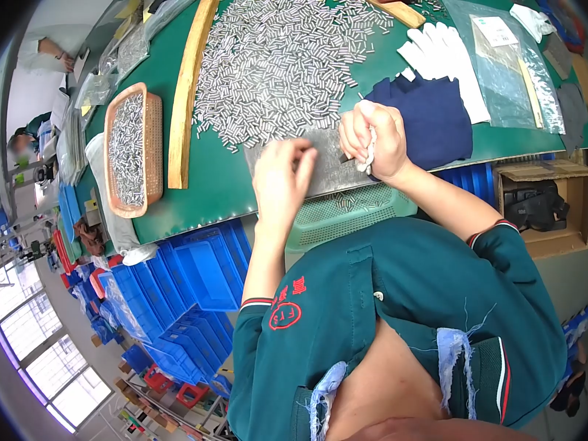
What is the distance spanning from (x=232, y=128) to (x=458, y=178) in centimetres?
74.1

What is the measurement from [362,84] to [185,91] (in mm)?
317

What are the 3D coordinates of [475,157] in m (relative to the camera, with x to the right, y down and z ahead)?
(0.270, -0.097, 0.245)

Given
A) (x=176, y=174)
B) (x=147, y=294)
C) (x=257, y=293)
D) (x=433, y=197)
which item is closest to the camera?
(x=433, y=197)

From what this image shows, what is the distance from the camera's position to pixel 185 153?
1.277 feet

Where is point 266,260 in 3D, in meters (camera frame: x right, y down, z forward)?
(-0.040, 0.057, 0.317)

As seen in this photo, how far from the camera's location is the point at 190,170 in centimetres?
41.0

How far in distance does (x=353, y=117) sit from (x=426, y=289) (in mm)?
179

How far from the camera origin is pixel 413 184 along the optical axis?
0.777 feet

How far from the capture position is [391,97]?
259mm

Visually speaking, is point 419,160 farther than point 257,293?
No

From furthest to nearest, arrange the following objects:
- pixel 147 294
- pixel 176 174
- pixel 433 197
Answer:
pixel 147 294 → pixel 176 174 → pixel 433 197

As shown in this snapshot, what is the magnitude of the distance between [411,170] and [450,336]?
0.610 ft

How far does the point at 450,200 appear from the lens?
23.4 cm

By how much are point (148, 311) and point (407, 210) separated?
1.16 m

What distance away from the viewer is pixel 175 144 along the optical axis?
37.9cm

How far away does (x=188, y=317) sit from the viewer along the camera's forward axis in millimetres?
1436

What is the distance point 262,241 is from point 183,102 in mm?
307

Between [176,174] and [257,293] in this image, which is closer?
[257,293]

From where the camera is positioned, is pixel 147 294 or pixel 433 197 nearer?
pixel 433 197

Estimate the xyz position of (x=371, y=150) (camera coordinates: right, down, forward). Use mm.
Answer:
(80, -73, 217)

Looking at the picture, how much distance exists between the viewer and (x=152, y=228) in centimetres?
48.7

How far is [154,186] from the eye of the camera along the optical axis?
1.336 feet
